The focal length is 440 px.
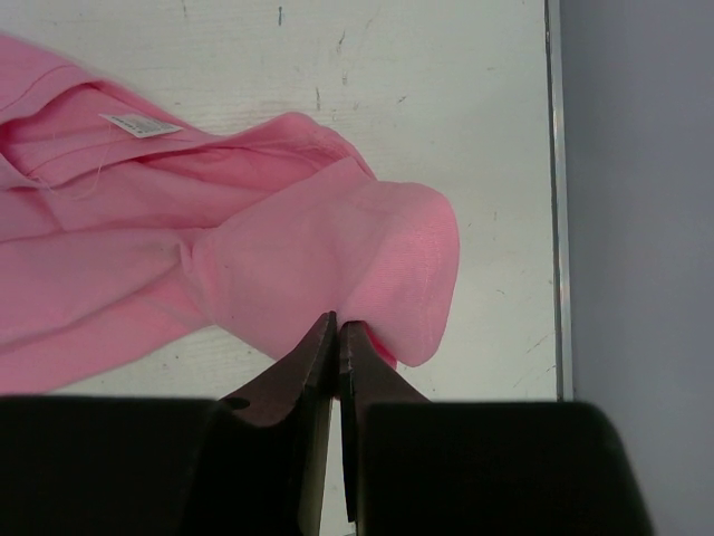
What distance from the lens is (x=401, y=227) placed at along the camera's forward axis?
0.16 m

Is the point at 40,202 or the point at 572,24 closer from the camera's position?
the point at 40,202

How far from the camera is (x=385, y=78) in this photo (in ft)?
1.07

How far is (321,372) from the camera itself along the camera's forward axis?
96 millimetres

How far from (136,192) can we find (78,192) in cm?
3.5

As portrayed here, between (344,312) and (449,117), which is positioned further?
(449,117)

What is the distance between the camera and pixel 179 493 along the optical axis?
0.03m

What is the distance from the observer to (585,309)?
424 mm

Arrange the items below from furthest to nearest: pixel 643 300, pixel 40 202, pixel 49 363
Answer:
pixel 643 300, pixel 49 363, pixel 40 202

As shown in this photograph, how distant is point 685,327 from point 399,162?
0.819 ft

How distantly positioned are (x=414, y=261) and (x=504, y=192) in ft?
0.76

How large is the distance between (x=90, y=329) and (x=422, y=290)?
25.8 centimetres

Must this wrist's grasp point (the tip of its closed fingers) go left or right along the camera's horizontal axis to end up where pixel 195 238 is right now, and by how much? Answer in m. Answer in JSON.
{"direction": "left", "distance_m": 0.100}

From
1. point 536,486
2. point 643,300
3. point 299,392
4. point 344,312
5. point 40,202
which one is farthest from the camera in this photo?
point 643,300

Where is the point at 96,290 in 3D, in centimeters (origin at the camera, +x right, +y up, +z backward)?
(-17.5, -1.1, -29.0)

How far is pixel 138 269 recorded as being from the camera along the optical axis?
11.47 inches

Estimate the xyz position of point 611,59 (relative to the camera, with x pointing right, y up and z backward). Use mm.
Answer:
(202, 170, -343)

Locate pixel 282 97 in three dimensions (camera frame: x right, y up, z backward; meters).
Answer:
(-0.053, 0.127, -0.312)

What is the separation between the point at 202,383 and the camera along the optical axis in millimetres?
338

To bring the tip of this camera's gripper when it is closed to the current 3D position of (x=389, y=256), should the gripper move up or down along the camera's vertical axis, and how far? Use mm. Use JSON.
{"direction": "up", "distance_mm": 23}

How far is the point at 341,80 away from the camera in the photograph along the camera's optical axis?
31.9 cm

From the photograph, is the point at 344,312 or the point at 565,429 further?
the point at 344,312

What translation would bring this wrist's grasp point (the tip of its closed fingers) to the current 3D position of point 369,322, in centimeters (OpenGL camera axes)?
(1.1, 0.0, -0.4)

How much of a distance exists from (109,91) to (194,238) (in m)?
0.11

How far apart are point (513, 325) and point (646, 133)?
18.2cm

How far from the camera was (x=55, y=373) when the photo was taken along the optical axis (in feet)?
1.01

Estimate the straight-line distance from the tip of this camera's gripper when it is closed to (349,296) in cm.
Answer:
1.0
